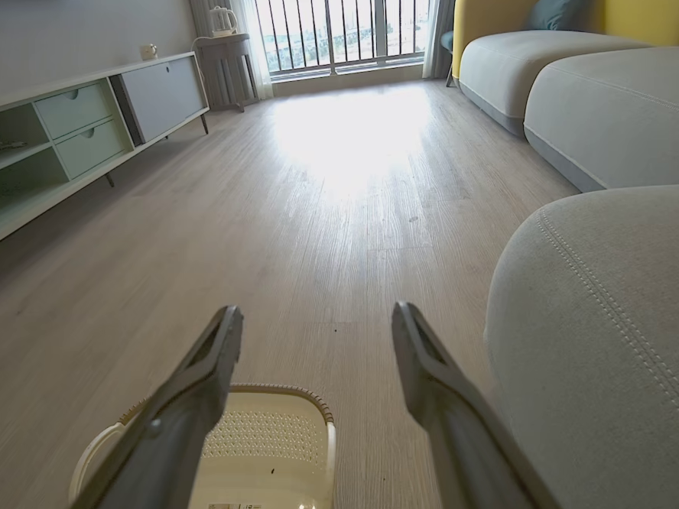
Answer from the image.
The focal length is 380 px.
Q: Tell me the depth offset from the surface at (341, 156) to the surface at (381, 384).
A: About -3.6 ft
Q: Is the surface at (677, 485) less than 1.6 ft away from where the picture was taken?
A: Yes
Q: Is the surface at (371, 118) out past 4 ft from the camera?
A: Yes
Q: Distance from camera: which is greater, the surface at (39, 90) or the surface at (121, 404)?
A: The surface at (39, 90)
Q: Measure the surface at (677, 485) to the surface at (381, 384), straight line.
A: About 1.6 ft
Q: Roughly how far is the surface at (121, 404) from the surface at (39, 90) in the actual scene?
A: About 3.9 ft
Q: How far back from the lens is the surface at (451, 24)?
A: About 9.8 ft
